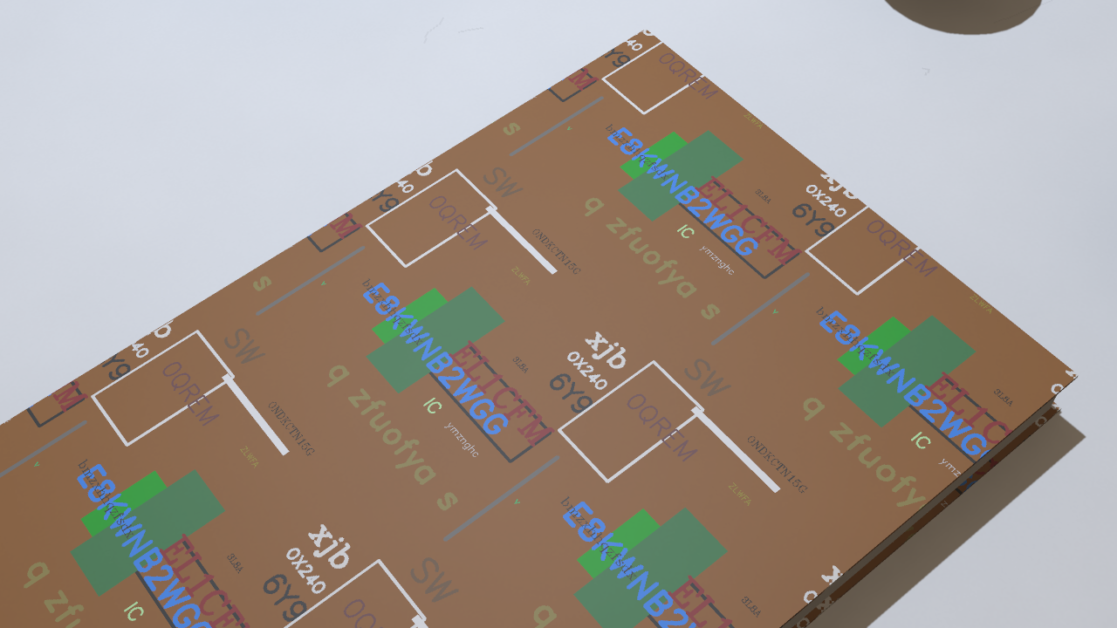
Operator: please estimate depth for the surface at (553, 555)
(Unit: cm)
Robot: Estimated at 26.1 centimetres.
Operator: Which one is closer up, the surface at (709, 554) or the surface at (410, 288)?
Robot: The surface at (709, 554) sits closer.
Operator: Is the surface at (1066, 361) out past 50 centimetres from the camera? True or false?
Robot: False.
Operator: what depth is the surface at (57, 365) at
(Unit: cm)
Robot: I'd estimate 31.0 centimetres.
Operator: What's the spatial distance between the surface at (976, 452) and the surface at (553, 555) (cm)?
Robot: The distance is about 8.8 centimetres.
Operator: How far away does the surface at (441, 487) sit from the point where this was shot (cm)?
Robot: Approximately 27.1 centimetres.
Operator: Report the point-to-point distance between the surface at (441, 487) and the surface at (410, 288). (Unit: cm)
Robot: ~5.1 centimetres
